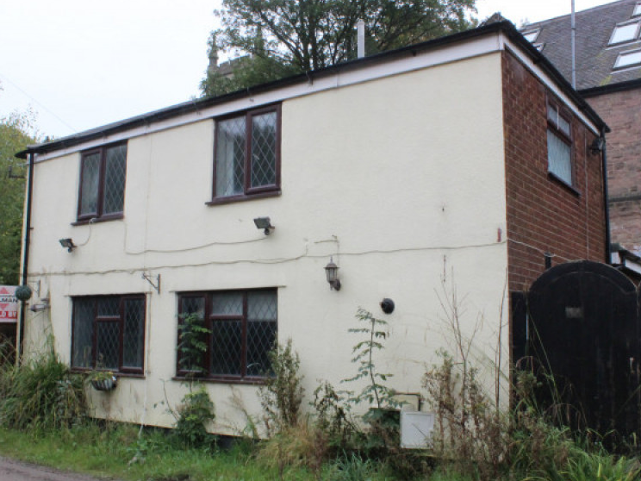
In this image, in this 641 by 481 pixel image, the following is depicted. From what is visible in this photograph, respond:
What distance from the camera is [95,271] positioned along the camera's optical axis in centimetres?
1076

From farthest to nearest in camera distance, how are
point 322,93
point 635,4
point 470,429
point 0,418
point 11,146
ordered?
point 635,4, point 11,146, point 0,418, point 322,93, point 470,429

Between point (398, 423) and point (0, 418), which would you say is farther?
point (0, 418)

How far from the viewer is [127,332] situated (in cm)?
1019

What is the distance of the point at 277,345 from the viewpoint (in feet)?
27.1

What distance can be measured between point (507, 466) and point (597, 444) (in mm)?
848

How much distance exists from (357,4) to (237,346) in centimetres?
1601

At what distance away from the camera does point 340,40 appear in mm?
21944

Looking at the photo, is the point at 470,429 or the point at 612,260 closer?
the point at 470,429

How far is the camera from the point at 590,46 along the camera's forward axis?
18889mm

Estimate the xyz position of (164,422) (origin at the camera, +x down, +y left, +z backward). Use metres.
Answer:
(2.59, 2.23, -9.36)

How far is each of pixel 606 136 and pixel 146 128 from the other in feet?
36.6

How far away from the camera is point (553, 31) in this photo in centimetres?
2047

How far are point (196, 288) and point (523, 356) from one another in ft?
15.4

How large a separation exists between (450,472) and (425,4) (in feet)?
61.3

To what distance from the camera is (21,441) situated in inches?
366

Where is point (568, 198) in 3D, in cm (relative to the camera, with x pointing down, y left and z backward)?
(-56, -334, -897)

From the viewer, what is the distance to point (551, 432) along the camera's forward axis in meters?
5.96

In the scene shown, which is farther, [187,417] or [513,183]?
[187,417]

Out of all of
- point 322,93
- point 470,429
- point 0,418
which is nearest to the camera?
point 470,429

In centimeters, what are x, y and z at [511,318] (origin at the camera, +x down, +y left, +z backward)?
(79, -193, -671)

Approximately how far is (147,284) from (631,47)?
14.6 meters

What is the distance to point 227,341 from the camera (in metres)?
9.02
